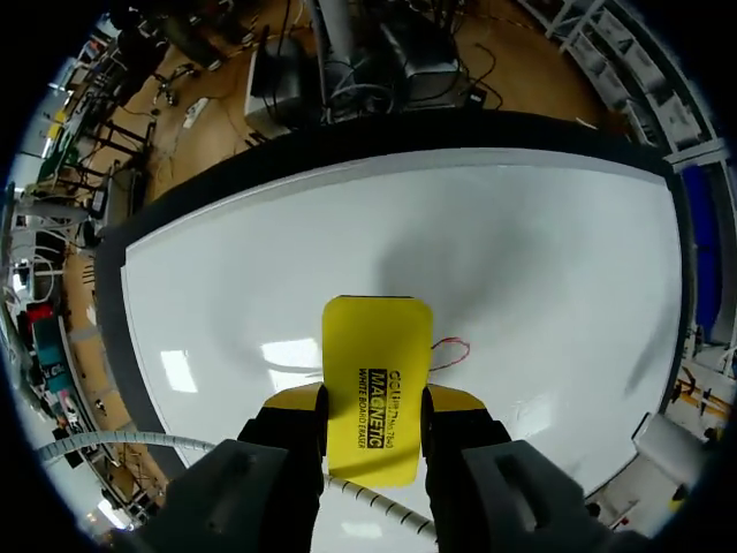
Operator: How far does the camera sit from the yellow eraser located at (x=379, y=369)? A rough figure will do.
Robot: 10 centimetres
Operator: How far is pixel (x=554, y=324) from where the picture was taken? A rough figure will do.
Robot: 17 centimetres
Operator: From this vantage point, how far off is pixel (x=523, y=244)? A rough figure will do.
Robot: 17 centimetres
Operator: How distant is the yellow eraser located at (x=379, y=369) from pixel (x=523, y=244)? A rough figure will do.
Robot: 15 centimetres
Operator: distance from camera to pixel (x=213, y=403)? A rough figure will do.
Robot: 19 centimetres
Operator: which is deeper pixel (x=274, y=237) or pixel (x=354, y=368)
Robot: Pixel (x=274, y=237)
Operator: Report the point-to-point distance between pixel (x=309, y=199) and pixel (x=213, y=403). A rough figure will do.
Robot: 23 centimetres
